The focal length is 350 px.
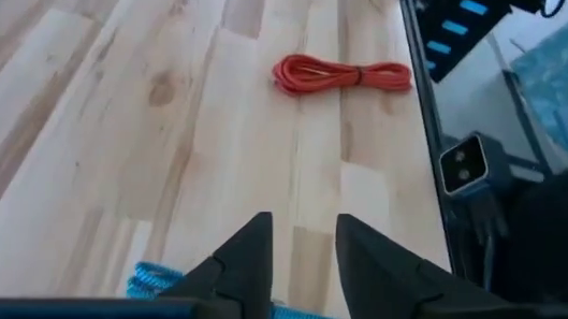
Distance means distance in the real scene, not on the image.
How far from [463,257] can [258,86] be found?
22.7 cm

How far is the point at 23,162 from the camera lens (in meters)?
0.211

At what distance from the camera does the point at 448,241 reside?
29.5 cm

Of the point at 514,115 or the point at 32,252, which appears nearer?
the point at 32,252

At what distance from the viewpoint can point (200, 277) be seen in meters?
0.064

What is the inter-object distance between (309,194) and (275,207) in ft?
0.106

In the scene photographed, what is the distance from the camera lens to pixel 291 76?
31.8 centimetres

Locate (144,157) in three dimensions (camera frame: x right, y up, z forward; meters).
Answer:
(-0.099, 0.001, 0.242)

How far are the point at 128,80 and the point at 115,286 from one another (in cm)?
16.0

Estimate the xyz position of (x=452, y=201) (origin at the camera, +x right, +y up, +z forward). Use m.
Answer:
(0.146, -0.037, 0.305)

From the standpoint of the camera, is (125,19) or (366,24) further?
(366,24)

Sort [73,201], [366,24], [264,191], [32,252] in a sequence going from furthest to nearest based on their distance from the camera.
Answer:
[366,24], [264,191], [73,201], [32,252]

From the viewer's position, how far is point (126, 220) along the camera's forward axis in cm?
21.4

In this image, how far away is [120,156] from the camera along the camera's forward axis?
9.30 inches

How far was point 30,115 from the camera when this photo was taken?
229mm

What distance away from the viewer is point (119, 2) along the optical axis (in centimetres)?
31.7

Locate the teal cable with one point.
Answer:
(156, 281)

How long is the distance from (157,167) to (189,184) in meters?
0.026
